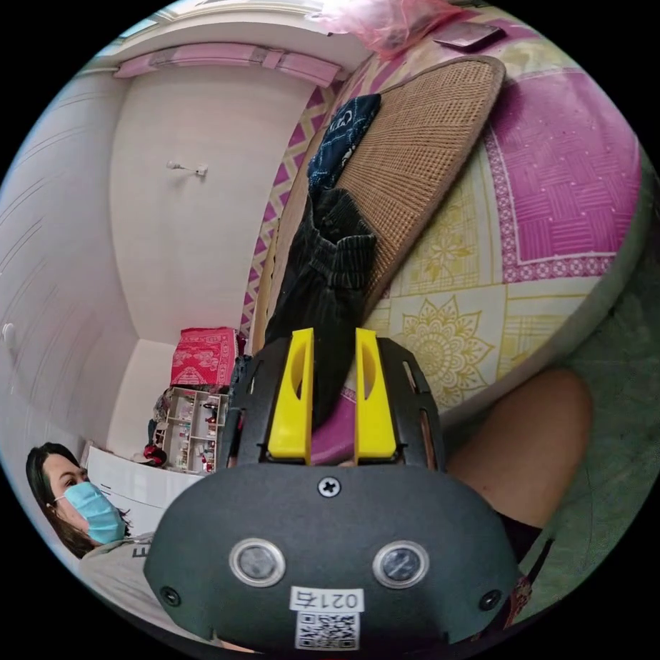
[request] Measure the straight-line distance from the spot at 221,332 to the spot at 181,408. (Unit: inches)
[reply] 60.5 inches
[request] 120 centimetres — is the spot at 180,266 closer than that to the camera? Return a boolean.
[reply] False
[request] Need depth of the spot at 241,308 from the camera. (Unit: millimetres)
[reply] 3040 millimetres
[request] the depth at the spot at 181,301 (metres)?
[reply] 2.753 metres
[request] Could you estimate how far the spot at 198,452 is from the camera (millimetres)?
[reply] 2579 millimetres
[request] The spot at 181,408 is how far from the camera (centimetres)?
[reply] 280.7 centimetres
